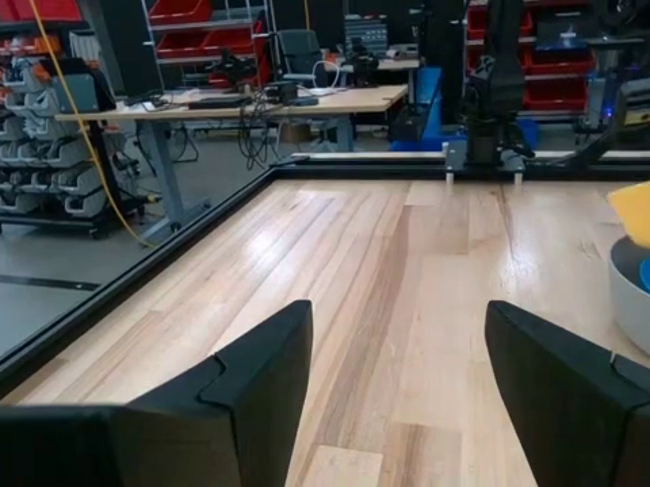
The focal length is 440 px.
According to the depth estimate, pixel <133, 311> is 0.46 metres from the camera.
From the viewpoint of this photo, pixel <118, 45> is 5.45 metres away.
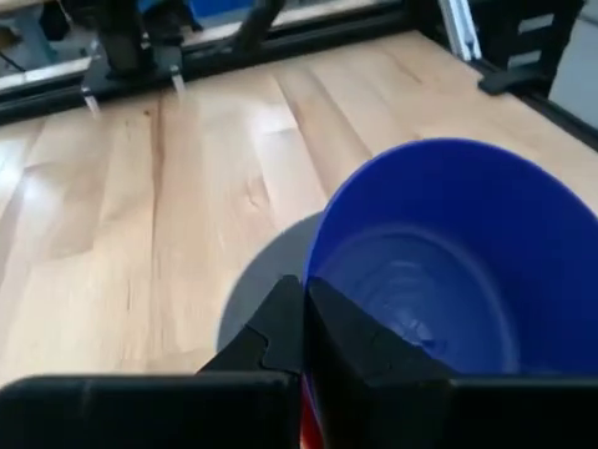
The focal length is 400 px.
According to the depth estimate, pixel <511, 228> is 0.15 metres from the camera.
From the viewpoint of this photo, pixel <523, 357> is 0.15 metres away.
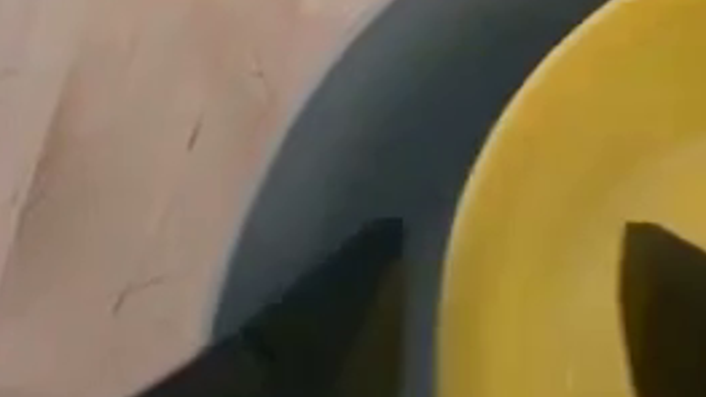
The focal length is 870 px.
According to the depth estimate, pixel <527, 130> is 0.10 metres from the camera.
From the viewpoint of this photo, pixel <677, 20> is 0.10 metres away.
